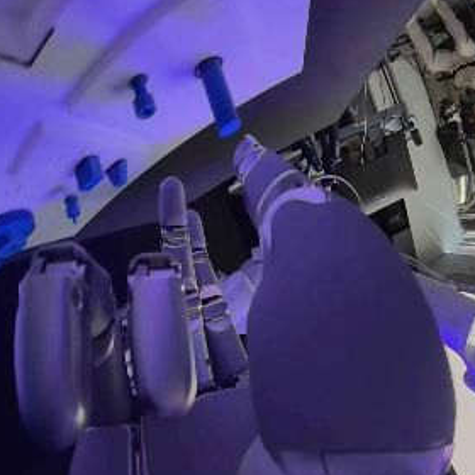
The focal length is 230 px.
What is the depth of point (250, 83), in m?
0.201
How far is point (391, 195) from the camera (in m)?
1.286
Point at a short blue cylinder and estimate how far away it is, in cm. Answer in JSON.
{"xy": [211, 70], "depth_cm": 13.2}
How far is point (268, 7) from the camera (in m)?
0.116
